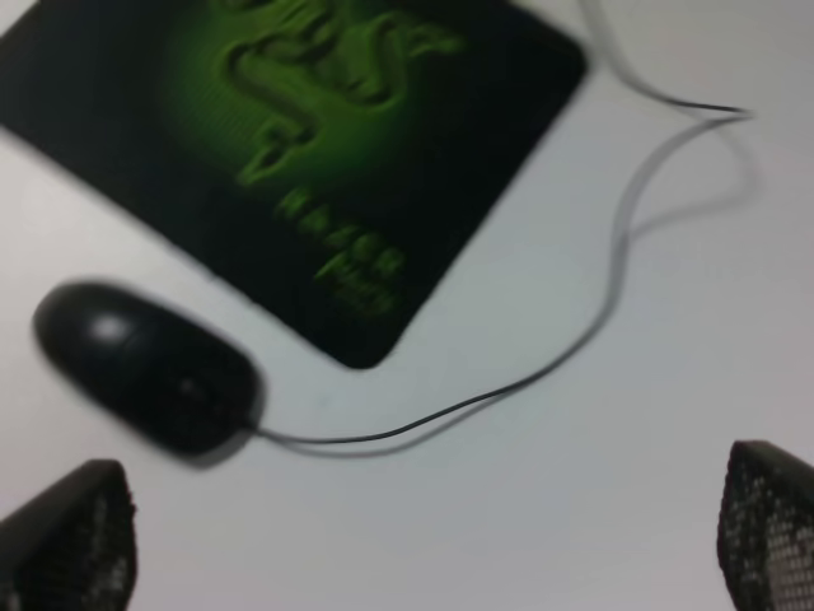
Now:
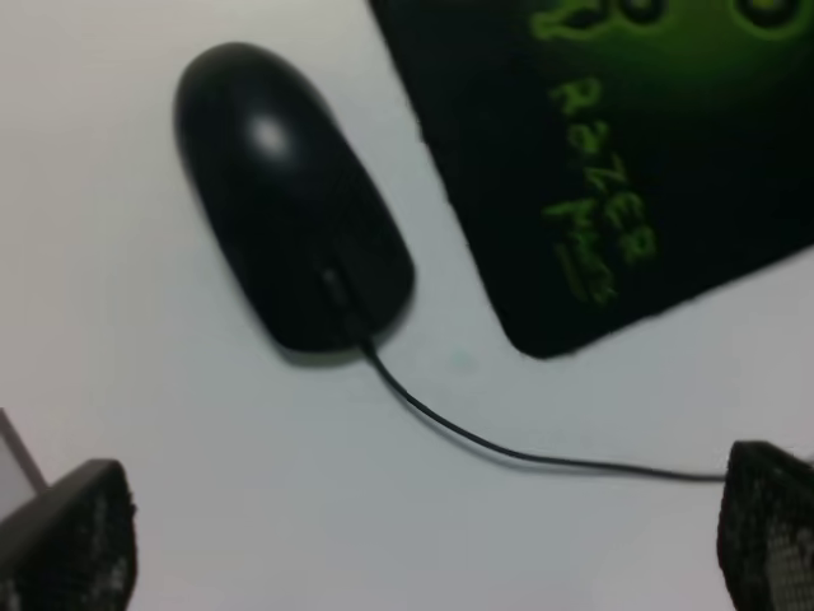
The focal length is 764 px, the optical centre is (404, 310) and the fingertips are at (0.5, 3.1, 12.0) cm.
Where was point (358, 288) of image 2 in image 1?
[210, 382]
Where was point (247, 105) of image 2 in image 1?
[82, 316]
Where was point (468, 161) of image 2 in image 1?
[250, 272]
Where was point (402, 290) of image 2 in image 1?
[244, 369]
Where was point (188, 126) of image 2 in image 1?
[52, 347]
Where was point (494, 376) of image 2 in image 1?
[349, 395]
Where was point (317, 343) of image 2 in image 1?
[209, 440]
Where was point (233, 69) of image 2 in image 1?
[65, 301]
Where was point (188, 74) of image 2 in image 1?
[36, 317]
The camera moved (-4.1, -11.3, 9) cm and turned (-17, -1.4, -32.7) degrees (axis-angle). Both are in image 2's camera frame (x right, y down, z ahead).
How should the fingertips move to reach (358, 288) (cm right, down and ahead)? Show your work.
Same point in image 1: (210, 382)
Lens distortion: small
Corrected for the turn = (210, 382) rotated by (17, 1.4, 32.7) degrees = (279, 49)
Disparity in y = 49 - 288 = -239 px
Pixels from centre = 49 - 310 = -261 px
Depth = (focal length * move down - pixels from centre * move ahead) / disparity = (764 * (-11.3) - (-261) * 9) / (-239) = (-8633.2 - (-2349)) / (-239) = -6284.2 / (-239) = 26.3 cm
Right of the camera = (x - centre x) * depth / focal length = (358 - 404) * 26.3 / 764 = -1.6 cm
Down from the camera = (y - centre y) * depth / focal length = (288 - 310) * 26.3 / 764 = -0.8 cm
Offset = (right, down, depth) - fingertips = (-1.6, -0.8, 26.3) - (0.5, 3.1, 12.0) = (-2.1, -3.9, 14.3) cm
Between the fingers? no
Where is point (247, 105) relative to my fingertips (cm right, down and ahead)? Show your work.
Same point in image 1: (82, 316)
Lens distortion: small
Corrected for the turn = (82, 316) rotated by (17, 1.4, 32.7) degrees = (196, -90)
Disparity in y = -90 - 105 = -195 px
Pixels from centre = -90 - 310 = -400 px
Depth = (focal length * move down - pixels from centre * move ahead) / disparity = (764 * (-11.3) - (-400) * 9) / (-195) = (-8633.2 - (-3600)) / (-195) = -5033.2 / (-195) = 25.8 cm
Right of the camera = (x - centre x) * depth / focal length = (247 - 404) * 25.8 / 764 = -5.3 cm
Down from the camera = (y - centre y) * depth / focal length = (105 - 310) * 25.8 / 764 = -6.9 cm
Offset = (right, down, depth) - fingertips = (-5.3, -6.9, 25.8) - (0.5, 3.1, 12.0) = (-5.8, -10.0, 13.8) cm
Between the fingers? no
